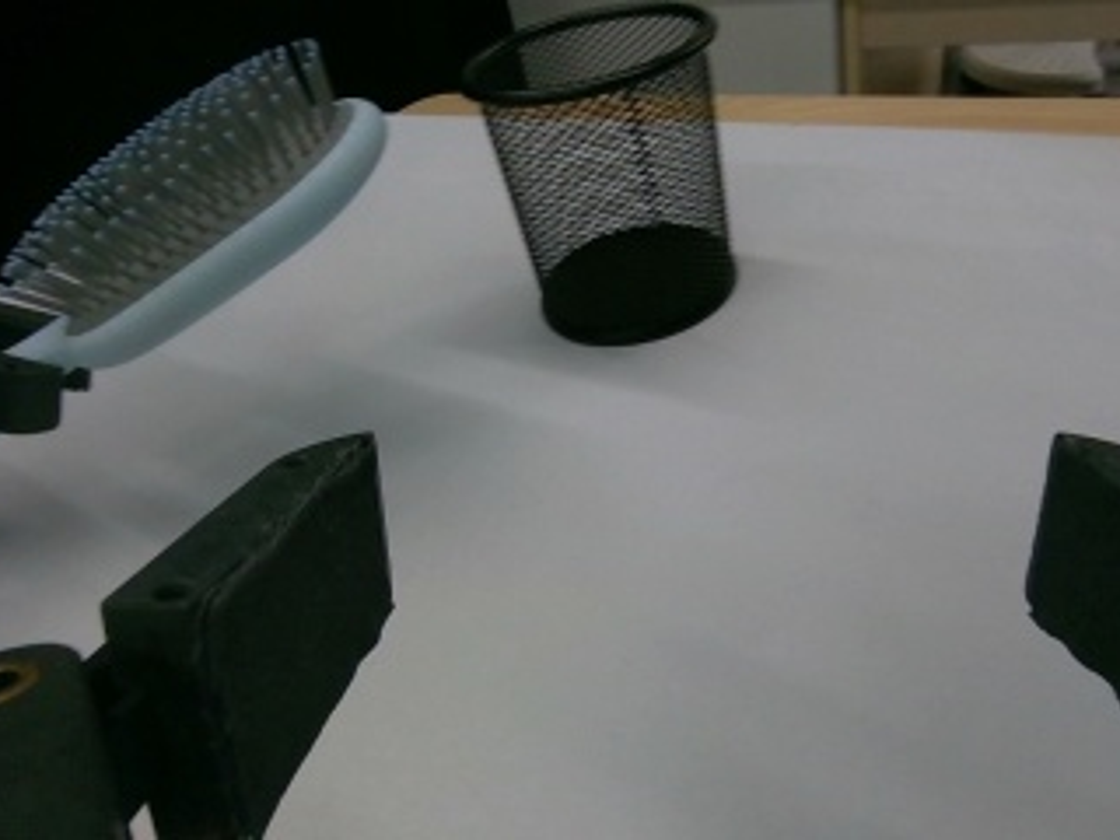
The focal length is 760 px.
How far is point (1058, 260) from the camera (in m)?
0.277
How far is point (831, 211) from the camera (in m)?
0.336
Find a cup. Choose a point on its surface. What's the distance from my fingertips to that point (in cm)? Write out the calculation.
Where the fingertips would meet: at (698, 477), depth ≈ 11.2 cm
Cup: at (614, 166), depth ≈ 24.7 cm
Ahead = object depth - fingertip depth = 24.7 - 11.2 = 13.5 cm
Right of the fingertips ≈ -1.6 cm
Down from the fingertips ≈ -9.1 cm
Distance = sqrt(ahead^2 + right^2 + down^2) = sqrt(13.5^2 + (-1.6)^2 + (-9.1)^2) = 16.4 cm
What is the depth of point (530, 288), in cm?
33.8
